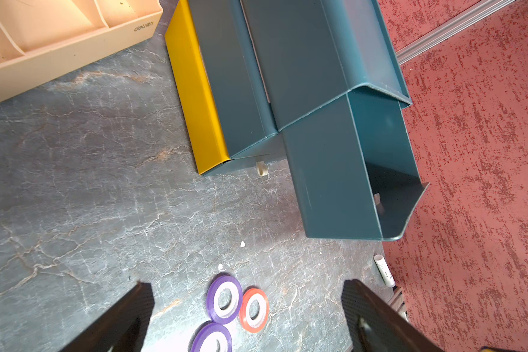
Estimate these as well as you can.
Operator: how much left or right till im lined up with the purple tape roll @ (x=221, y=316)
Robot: 3 centimeters to the left.
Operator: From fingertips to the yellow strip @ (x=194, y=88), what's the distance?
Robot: Approx. 23 centimeters.
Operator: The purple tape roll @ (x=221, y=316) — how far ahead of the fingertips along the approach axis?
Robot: Approx. 9 centimeters.
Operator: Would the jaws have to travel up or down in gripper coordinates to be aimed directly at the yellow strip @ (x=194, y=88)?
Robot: Up.
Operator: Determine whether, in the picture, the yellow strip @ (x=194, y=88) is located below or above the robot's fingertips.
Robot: Above.
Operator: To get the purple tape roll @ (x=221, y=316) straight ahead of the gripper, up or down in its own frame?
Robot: Down.
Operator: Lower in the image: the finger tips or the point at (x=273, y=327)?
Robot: The point at (x=273, y=327).
